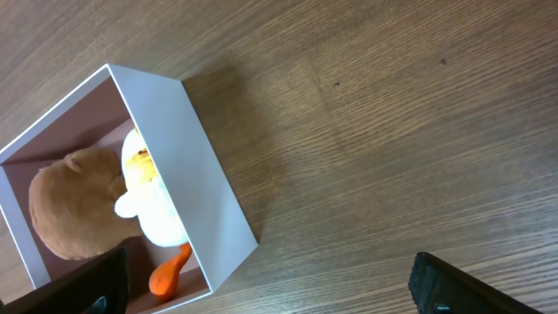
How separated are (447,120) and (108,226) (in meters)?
0.33

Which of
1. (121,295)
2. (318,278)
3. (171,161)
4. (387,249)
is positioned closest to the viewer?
(121,295)

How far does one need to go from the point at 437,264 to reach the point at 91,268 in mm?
95

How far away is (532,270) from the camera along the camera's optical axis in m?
0.23

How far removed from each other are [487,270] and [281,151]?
0.20 metres

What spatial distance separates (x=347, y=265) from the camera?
273mm

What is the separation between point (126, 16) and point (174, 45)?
0.07 m

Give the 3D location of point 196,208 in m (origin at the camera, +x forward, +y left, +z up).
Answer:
(0.234, 0.067, -0.042)

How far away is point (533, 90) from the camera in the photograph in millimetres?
220

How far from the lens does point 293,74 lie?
27.0 centimetres

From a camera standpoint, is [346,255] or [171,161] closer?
[171,161]

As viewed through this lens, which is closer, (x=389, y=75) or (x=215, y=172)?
(x=389, y=75)

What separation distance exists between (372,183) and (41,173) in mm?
311

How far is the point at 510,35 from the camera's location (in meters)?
0.22

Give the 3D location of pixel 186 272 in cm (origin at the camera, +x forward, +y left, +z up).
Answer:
(31.6, 10.2, -12.8)

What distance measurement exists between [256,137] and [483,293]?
235 millimetres

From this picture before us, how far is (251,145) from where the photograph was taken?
0.29 m

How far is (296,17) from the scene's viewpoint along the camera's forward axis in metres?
0.26

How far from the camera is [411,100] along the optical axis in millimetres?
244

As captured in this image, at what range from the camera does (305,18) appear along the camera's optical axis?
0.860 ft

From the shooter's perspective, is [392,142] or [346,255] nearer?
[392,142]

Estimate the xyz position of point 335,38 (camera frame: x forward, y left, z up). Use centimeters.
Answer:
(25.6, -5.1, 10.6)

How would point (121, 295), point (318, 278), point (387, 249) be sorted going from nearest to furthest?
point (121, 295)
point (387, 249)
point (318, 278)
